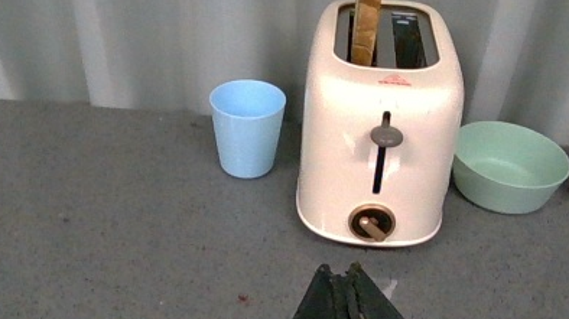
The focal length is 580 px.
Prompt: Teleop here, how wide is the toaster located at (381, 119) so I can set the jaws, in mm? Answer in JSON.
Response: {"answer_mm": 123}

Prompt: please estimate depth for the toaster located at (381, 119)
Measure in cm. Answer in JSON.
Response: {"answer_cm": 44.3}

